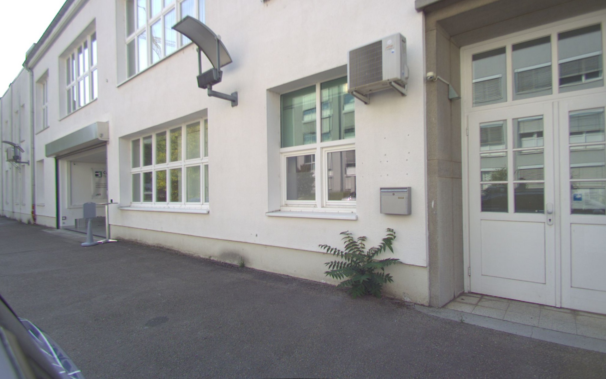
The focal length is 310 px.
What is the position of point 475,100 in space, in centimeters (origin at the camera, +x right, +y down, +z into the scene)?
(233, -112, 412)

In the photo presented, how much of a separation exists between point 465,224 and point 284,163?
9.92 feet

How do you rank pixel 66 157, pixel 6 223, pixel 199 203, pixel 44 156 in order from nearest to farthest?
pixel 199 203 < pixel 66 157 < pixel 44 156 < pixel 6 223

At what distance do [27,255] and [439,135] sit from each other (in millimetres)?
9335

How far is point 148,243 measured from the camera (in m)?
8.44

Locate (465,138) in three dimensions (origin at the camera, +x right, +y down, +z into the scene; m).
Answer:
(2.22, -0.65, 4.18)

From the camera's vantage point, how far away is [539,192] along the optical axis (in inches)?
271

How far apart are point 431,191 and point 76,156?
48.4 ft

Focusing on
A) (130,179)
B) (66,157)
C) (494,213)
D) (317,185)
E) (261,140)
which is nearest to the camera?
(494,213)

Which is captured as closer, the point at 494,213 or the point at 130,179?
the point at 494,213

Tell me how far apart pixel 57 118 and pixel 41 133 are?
3.03 meters

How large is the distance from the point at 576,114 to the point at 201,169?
652 cm

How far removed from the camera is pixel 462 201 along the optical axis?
4.12 m

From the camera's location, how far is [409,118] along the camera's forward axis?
3.79m

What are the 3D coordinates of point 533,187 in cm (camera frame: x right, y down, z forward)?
(522, -2, 698)

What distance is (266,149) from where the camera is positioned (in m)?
5.41

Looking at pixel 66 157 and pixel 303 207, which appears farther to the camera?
pixel 66 157

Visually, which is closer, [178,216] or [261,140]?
[261,140]

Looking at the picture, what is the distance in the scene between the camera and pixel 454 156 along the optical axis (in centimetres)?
400

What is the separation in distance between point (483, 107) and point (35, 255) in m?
9.71

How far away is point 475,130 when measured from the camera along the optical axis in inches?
162

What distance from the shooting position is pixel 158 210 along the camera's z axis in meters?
7.81

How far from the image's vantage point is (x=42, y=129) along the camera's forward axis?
56.2 feet
